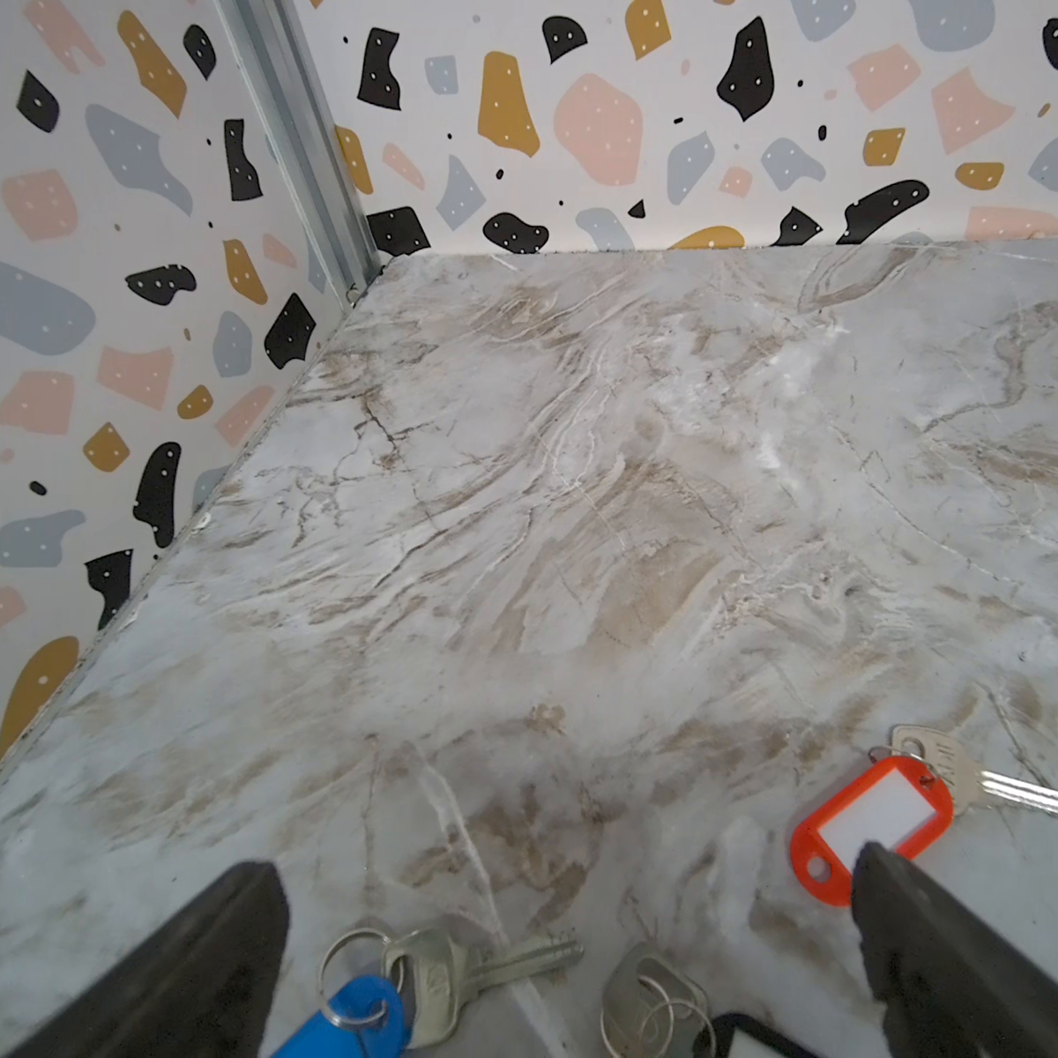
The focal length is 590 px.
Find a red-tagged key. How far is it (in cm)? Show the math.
Pixel: (893, 809)
Opposite edges: (800, 883), (937, 777)
Apparent size = √((937 − 800)² + (883 − 777)²) = 173 px
Physical size ≈ 4.9 cm
Depth = focal length × physical size / apparent size = 590 × 4.9 / 173 = 16.7 cm
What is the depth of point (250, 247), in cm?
38.6
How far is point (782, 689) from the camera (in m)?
0.20
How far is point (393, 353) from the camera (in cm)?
35.5
